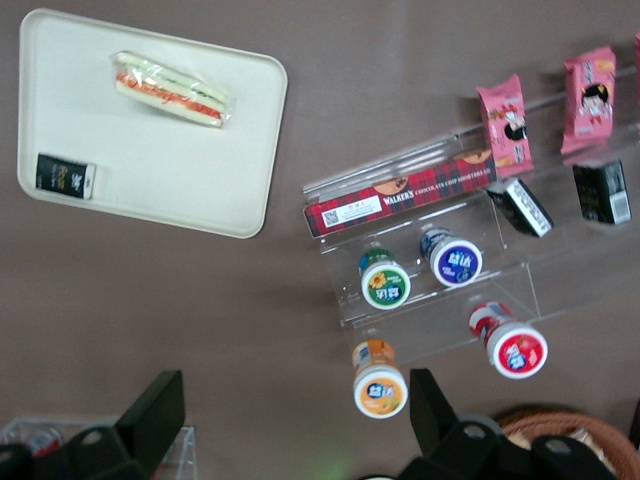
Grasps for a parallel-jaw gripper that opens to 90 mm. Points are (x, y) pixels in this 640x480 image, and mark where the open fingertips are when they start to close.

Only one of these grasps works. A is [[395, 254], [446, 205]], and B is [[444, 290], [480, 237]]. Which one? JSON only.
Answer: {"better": "B", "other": "misses"}

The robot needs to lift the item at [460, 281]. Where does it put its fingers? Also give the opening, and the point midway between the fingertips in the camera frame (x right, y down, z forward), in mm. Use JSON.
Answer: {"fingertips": [[428, 281], [471, 232]], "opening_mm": 76, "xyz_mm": [148, 20, 456]}

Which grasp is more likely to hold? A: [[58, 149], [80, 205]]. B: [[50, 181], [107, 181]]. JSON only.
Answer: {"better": "A", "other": "finger_hits_object"}

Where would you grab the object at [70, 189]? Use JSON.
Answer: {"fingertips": [[64, 205], [69, 152]]}

